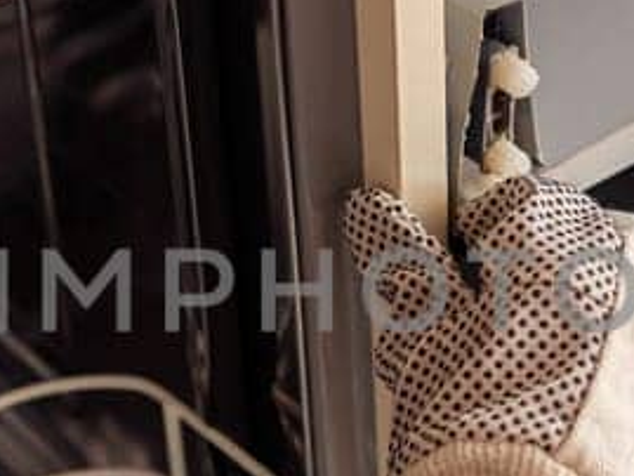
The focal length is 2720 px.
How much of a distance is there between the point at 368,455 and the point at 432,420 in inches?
3.9

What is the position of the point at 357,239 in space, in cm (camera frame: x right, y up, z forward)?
(1, 0, 79)

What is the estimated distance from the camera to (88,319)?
0.97 m

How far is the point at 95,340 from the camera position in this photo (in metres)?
0.97

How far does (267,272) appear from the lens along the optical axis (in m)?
0.82

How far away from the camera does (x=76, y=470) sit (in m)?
0.99

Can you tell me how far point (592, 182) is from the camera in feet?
2.75

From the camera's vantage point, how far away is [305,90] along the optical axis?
75 centimetres

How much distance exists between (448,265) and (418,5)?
0.10m

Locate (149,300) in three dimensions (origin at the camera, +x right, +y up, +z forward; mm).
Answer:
(-57, -21, 921)

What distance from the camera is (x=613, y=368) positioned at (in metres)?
0.77

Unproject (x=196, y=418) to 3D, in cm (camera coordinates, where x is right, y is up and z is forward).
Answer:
(-4, -6, 86)

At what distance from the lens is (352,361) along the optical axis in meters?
0.84

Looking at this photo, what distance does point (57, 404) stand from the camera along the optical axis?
99 cm

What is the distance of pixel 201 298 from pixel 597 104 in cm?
13
